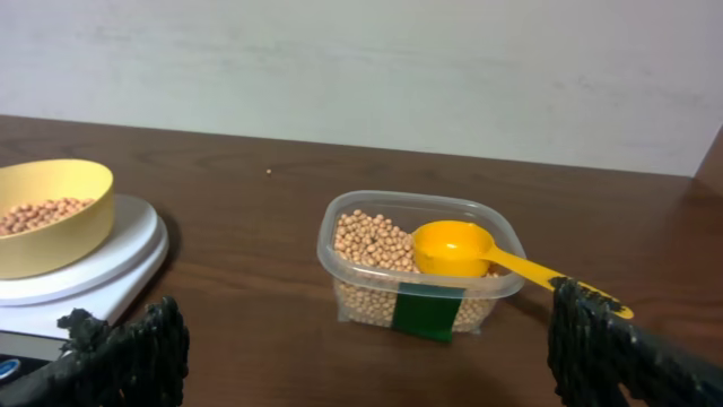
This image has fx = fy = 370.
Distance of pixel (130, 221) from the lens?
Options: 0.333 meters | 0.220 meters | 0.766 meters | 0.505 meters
0.333 meters
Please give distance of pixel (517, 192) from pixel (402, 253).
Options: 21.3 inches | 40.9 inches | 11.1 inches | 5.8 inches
11.1 inches
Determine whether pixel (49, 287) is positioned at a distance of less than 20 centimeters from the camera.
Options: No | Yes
No
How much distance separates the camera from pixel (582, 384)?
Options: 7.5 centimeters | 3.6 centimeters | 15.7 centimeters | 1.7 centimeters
7.5 centimeters
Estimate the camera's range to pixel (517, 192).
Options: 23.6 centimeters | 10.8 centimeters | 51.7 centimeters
51.7 centimeters
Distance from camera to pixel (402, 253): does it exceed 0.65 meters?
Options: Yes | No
No
